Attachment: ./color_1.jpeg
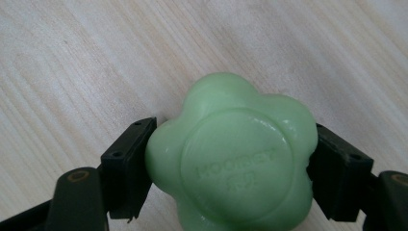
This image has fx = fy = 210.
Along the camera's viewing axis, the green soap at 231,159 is 61 millimetres out.
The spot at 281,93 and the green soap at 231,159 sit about 58 millimetres from each other.
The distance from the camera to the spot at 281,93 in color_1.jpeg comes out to 105 millimetres.
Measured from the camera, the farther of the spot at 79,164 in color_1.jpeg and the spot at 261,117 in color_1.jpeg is the spot at 79,164 in color_1.jpeg.
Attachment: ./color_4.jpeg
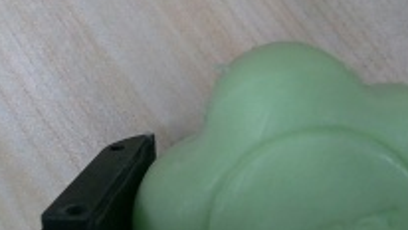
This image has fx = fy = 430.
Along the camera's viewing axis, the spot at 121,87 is 112 millimetres out.
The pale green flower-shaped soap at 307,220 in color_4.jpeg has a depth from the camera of 62 millimetres.
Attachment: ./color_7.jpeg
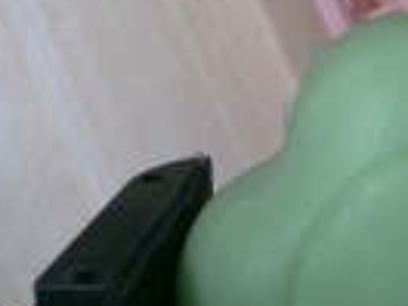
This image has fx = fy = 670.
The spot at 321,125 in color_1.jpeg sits 99 millimetres from the camera.
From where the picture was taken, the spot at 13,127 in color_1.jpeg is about 106 millimetres away.
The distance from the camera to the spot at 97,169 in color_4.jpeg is 81 millimetres.
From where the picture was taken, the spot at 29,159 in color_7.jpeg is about 226 millimetres away.
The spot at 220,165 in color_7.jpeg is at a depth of 214 millimetres.
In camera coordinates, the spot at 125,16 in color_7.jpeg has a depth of 221 millimetres.
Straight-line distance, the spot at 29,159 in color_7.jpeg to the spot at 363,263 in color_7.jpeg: 176 millimetres.
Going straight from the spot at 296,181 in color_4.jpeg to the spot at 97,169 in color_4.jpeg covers 38 millimetres.
